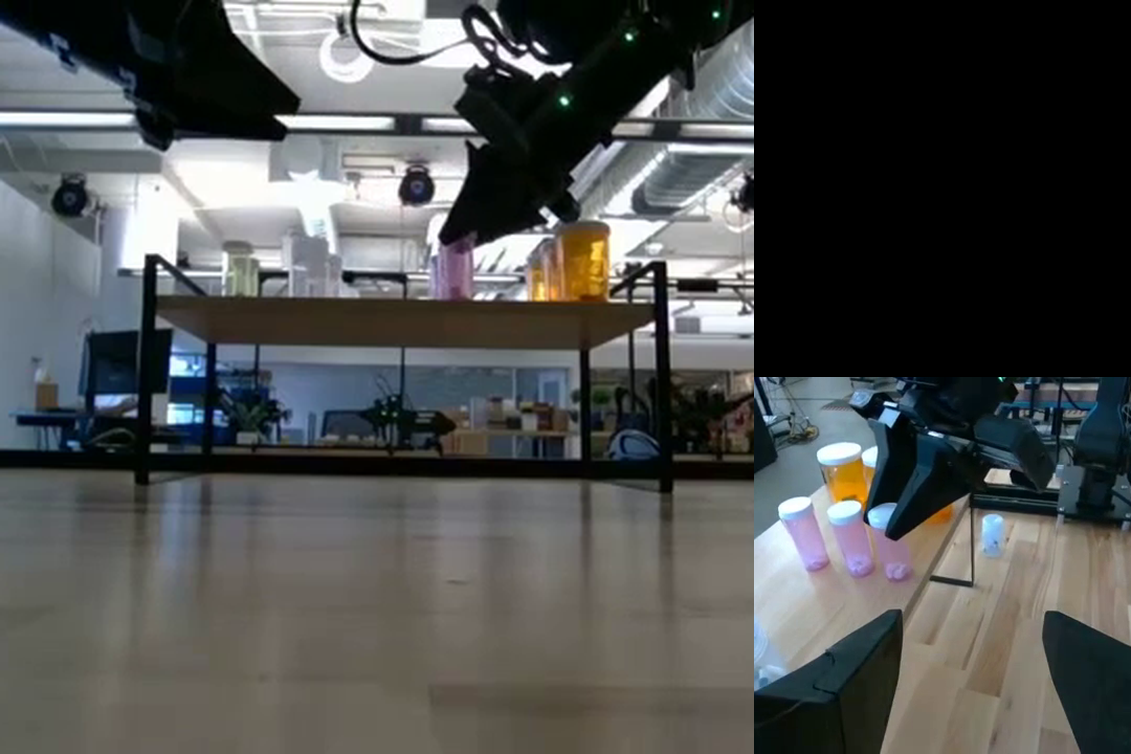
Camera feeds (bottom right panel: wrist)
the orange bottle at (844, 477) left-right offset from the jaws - 11.9 cm to the left
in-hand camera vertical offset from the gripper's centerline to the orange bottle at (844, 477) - 2.5 cm up
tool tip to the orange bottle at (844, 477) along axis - 26.3 cm
